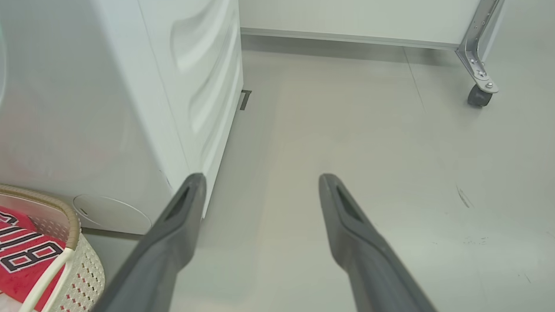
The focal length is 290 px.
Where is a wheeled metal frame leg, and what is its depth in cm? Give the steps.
Position in the image: (485, 89)
Endpoints: (476, 105), (480, 1)
Apparent span = sqrt((480 - 476)^2 + (105 - 1)^2) = 104 px
True span: about 24.5 cm
Distance = focal length * true span / apparent span = 290 * 24.5 / 104 = 68.3 cm
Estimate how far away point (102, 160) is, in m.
0.305
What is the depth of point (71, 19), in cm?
19.2
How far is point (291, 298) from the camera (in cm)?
40.5
